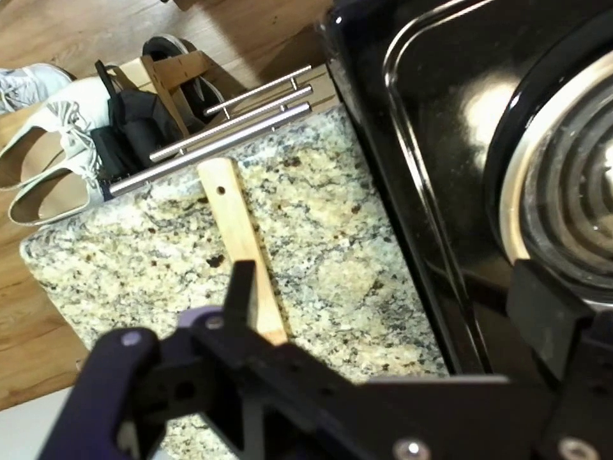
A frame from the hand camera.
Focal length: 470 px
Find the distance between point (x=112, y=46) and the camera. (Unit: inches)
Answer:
About 43.3 inches from the camera.
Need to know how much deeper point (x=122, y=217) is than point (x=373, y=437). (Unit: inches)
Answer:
The gap is 10.9 inches.
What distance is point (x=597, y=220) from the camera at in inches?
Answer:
It's roughly 10.9 inches from the lens.
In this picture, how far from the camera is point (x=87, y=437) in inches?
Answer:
3.1 inches.
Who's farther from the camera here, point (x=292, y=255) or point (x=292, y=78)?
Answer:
That would be point (x=292, y=78).
